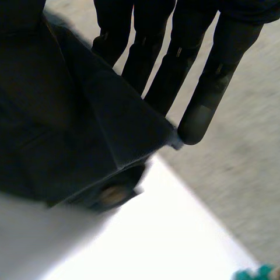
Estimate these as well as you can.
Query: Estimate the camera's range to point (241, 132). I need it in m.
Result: Around 0.558 metres
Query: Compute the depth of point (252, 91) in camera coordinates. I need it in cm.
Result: Around 54.4 centimetres
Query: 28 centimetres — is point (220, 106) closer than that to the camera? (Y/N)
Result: N
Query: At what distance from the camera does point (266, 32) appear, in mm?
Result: Around 527 millimetres
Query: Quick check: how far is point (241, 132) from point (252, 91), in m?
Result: Around 0.094 metres
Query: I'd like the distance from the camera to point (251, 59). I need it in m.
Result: Around 0.539 metres
